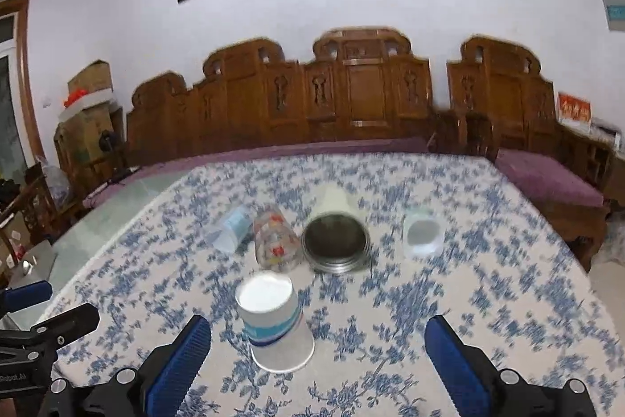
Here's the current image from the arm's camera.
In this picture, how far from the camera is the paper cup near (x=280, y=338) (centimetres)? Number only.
23.3
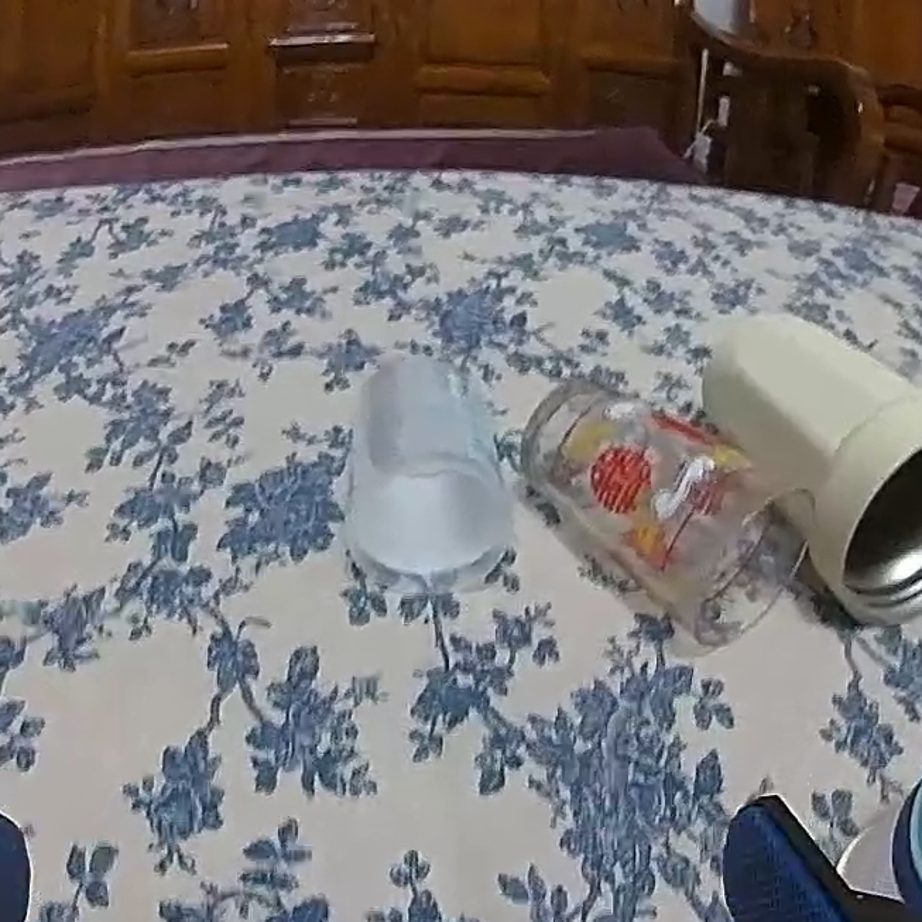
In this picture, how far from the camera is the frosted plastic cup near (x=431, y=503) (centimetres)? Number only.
31.5
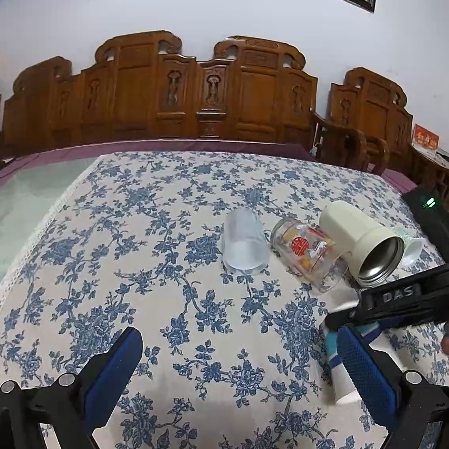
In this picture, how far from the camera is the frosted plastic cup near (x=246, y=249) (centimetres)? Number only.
31.4
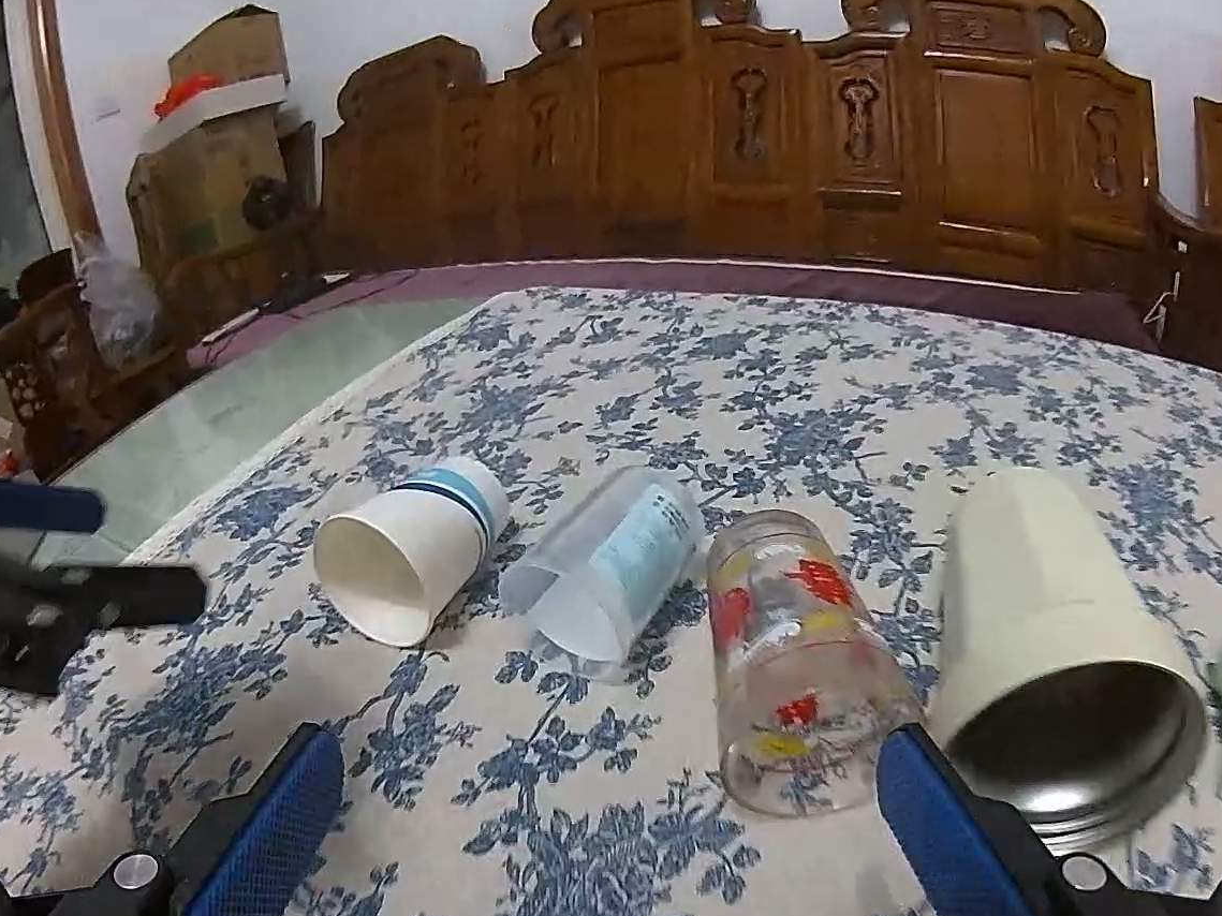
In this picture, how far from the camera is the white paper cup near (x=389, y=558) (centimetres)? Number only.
29.0
